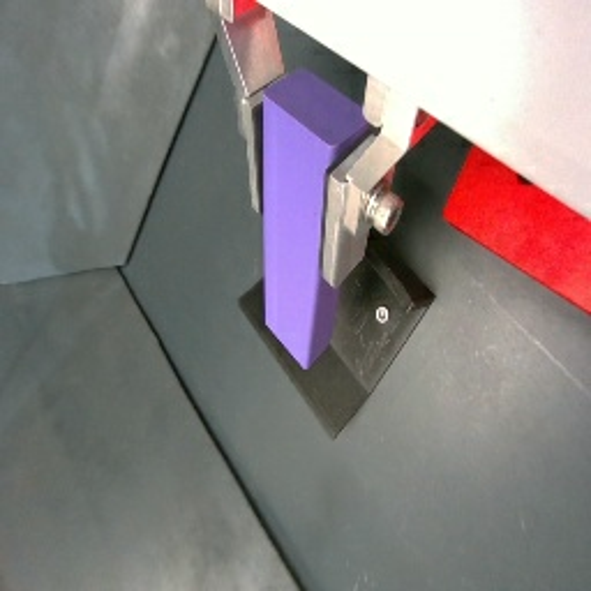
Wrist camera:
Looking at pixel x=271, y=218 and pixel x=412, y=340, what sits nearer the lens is pixel x=271, y=218.
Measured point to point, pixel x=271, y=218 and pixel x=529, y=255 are 0.146 m apart.
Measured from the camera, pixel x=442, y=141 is 0.263 m away.
